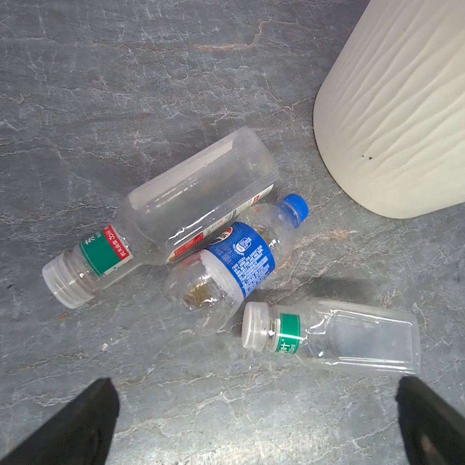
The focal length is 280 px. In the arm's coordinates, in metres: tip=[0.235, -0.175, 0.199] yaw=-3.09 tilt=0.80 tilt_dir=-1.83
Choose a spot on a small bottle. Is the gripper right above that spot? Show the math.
Small bottle: at (339, 336)
Going straight down, the gripper lands at: (187, 350)
Offset right in the picture ~ 0.128 m
Offset up in the picture ~ 0.011 m
Picture right, in the arm's axes = (cos(yaw), sin(yaw)) = (cos(-3.09), sin(-3.09)) = (-0.999, -0.052)
Picture up, in the arm's axes = (-sin(yaw), cos(yaw)) = (0.052, -0.999)
Move = offset right * picture right + offset up * picture up = 0.128 * (-0.999, -0.052) + 0.011 * (0.052, -0.999) = (-0.127, -0.018) m
Goal = tip + move = (0.235, -0.175) + (-0.127, -0.018) = (0.108, -0.193) m
Length of the move = sqrt((-0.127)**2 + (-0.018)**2) = 0.128 m
Lined up (within 0.02 m)? 0.128 >= 0.02, so no
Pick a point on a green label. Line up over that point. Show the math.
Green label: at (289, 336)
Going straight down, the gripper lands at: (187, 350)
Offset right in the picture ~ 0.083 m
Offset up in the picture ~ 0.012 m
Picture right, in the arm's axes = (cos(yaw), sin(yaw)) = (cos(-3.09), sin(-3.09)) = (-0.999, -0.052)
Picture up, in the arm's axes = (-sin(yaw), cos(yaw)) = (0.052, -0.999)
Move = offset right * picture right + offset up * picture up = 0.083 * (-0.999, -0.052) + 0.012 * (0.052, -0.999) = (-0.082, -0.016) m
Goal = tip + move = (0.235, -0.175) + (-0.082, -0.016) = (0.153, -0.191) m
Length of the move = sqrt((-0.082)**2 + (-0.016)**2) = 0.084 m
Lined up before the move (within 0.02 m)? 0.084 >= 0.02, so no
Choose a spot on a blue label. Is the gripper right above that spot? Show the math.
Blue label: at (238, 248)
Going straight down, the gripper lands at: (187, 350)
Offset right in the picture ~ 0.032 m
Offset up in the picture ~ 0.080 m
Picture right, in the arm's axes = (cos(yaw), sin(yaw)) = (cos(-3.09), sin(-3.09)) = (-0.999, -0.052)
Picture up, in the arm's axes = (-sin(yaw), cos(yaw)) = (0.052, -0.999)
Move = offset right * picture right + offset up * picture up = 0.032 * (-0.999, -0.052) + 0.080 * (0.052, -0.999) = (-0.028, -0.082) m
Goal = tip + move = (0.235, -0.175) + (-0.028, -0.082) = (0.207, -0.257) m
Length of the move = sqrt((-0.028)**2 + (-0.082)**2) = 0.087 m
Lined up (within 0.02 m)? 0.087 >= 0.02, so no
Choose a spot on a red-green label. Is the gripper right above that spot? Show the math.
Red-green label: at (107, 253)
Going straight down, the gripper lands at: (187, 350)
Offset right in the picture ~ -0.071 m
Offset up in the picture ~ 0.073 m
Picture right, in the arm's axes = (cos(yaw), sin(yaw)) = (cos(-3.09), sin(-3.09)) = (-0.999, -0.052)
Picture up, in the arm's axes = (-sin(yaw), cos(yaw)) = (0.052, -0.999)
Move = offset right * picture right + offset up * picture up = -0.071 * (-0.999, -0.052) + 0.073 * (0.052, -0.999) = (0.075, -0.069) m
Goal = tip + move = (0.235, -0.175) + (0.075, -0.069) = (0.310, -0.244) m
Length of the move = sqrt(0.075**2 + (-0.069)**2) = 0.102 m
Lined up (within 0.02 m)? 0.102 >= 0.02, so no
